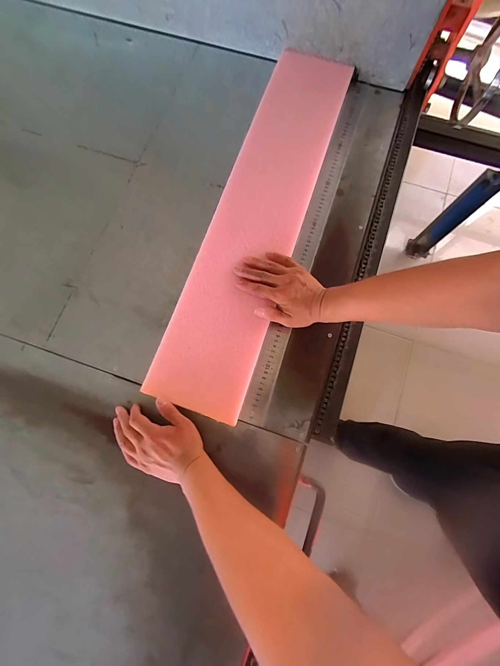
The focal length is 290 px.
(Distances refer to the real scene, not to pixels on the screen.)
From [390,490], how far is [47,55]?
1.694 m

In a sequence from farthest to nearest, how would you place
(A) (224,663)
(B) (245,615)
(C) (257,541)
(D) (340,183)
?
(D) (340,183), (A) (224,663), (C) (257,541), (B) (245,615)

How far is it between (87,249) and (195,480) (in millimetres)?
471

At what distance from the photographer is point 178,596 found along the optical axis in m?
0.436

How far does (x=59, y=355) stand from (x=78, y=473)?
0.671 feet

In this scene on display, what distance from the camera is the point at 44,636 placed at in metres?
0.424

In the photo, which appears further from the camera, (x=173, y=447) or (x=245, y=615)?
(x=173, y=447)

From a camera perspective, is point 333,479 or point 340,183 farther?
point 333,479

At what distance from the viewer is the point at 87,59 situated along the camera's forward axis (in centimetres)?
67.9

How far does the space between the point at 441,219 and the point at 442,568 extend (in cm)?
130.1

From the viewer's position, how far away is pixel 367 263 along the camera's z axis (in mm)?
567

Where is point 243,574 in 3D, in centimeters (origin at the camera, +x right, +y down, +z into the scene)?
(-0.6, 23.2, 27.8)

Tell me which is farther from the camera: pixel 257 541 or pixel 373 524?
pixel 373 524

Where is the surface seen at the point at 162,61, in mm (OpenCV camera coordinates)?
(-209, -648, 694)

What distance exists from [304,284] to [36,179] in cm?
58.2

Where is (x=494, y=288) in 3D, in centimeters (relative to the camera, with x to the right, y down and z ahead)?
(24.5, -4.5, 29.2)

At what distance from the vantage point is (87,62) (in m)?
0.682

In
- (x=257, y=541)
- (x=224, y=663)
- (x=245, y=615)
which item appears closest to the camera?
(x=245, y=615)

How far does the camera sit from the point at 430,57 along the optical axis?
2.057ft

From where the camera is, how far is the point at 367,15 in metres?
0.527

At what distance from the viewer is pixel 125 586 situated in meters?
0.440

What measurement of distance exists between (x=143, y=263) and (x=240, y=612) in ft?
1.729

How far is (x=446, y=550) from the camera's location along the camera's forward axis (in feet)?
3.428
